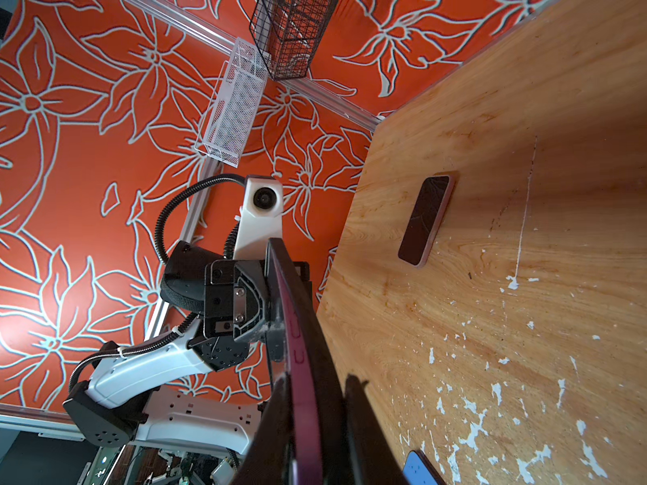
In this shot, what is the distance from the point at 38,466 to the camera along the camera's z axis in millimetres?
751

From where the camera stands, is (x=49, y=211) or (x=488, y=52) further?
(x=49, y=211)

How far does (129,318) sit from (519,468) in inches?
33.47

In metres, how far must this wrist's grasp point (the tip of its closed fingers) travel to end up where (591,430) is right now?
0.254

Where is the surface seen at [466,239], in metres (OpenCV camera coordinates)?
(0.199, -0.004, 0.384)

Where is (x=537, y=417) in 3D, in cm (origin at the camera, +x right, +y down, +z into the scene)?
(18.9, 14.5, 24.8)

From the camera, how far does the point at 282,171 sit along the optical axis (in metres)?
0.825

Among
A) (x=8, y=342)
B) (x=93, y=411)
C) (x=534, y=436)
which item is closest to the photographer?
(x=534, y=436)

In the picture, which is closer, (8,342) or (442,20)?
(442,20)

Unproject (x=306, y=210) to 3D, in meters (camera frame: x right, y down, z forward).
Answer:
(-0.056, -0.095, 0.854)

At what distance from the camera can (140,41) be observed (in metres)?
0.693

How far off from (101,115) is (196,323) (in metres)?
0.657

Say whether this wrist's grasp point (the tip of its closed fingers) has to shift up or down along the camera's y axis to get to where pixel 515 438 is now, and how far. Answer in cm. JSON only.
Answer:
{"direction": "down", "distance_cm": 12.1}

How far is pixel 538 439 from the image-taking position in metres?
0.243

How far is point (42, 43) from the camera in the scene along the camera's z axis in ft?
2.082

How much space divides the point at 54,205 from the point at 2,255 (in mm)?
157

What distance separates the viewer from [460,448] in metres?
0.303

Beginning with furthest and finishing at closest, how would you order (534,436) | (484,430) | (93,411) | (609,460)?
(93,411)
(484,430)
(534,436)
(609,460)

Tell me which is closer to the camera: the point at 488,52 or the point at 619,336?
the point at 619,336

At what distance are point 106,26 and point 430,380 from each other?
102.4cm

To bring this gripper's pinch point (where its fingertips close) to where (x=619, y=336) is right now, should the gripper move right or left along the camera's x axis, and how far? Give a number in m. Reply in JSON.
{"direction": "right", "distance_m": 0.231}

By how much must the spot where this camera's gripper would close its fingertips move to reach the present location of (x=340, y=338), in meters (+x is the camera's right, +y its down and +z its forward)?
(0.041, 0.160, 0.543)

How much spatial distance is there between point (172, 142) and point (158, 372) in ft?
1.942

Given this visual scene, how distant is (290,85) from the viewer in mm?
805

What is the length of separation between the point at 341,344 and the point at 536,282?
424mm

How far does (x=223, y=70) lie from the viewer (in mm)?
754

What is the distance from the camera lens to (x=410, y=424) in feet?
1.227
